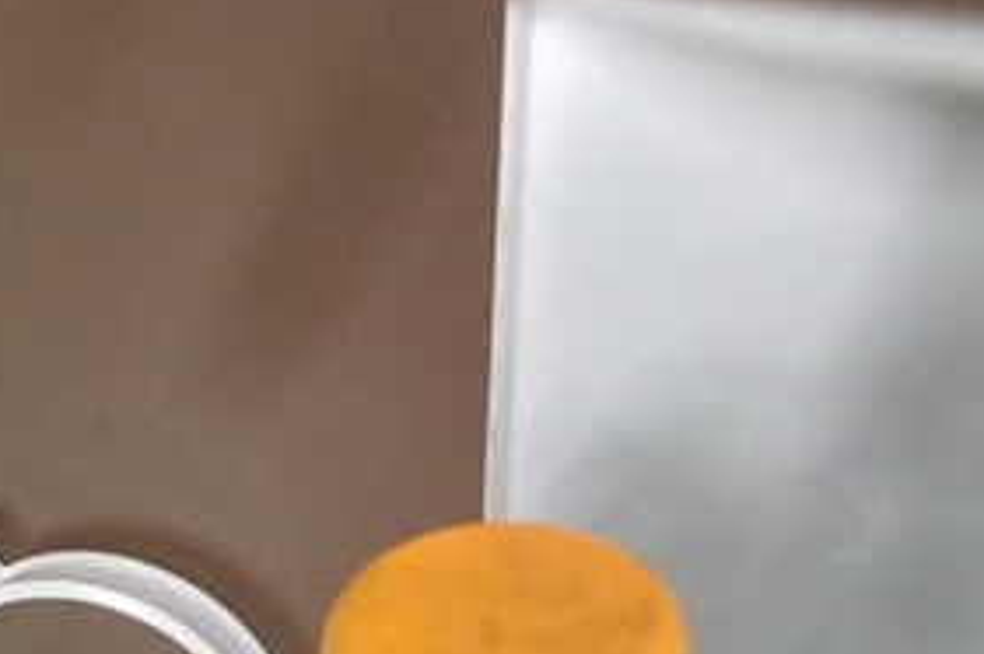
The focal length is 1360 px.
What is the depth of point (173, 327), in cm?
50.2
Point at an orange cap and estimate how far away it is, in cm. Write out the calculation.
Location: (495, 648)
Edge pixels: (323, 652), (688, 652)
Size in the image = 688 - 323 = 365 px
True size: about 3.7 cm
Distance = focal length * true size / size in the image = 1360 * 3.7 / 365 = 13.8 cm
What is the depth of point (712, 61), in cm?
20.0
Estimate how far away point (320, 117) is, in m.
0.466
